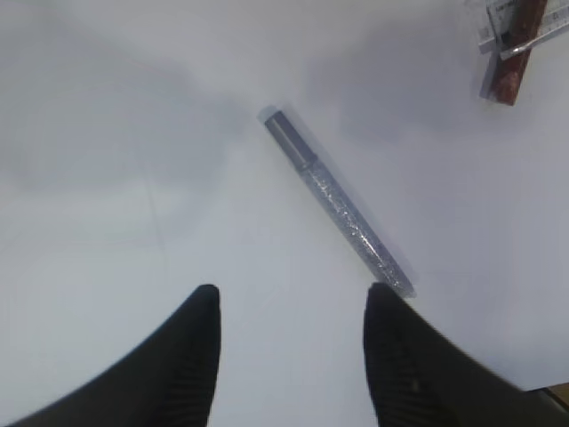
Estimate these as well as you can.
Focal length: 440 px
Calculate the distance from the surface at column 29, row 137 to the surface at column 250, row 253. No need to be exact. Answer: Approx. 13cm
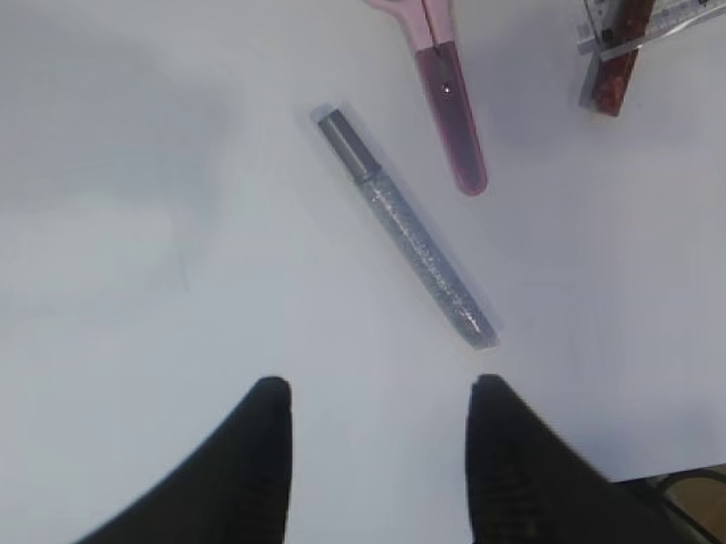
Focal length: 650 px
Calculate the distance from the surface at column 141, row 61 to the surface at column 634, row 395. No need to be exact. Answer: Approx. 28cm
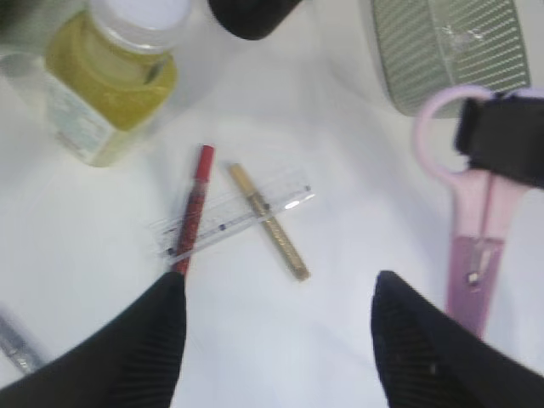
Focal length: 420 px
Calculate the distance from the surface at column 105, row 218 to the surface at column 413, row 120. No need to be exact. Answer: Approx. 37cm
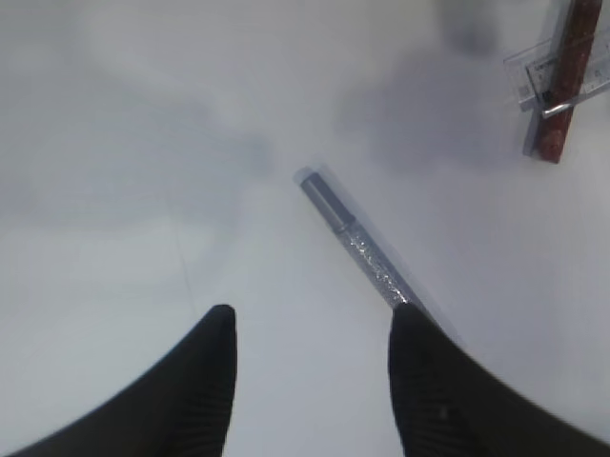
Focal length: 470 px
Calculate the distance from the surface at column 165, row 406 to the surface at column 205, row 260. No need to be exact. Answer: Approx. 17cm
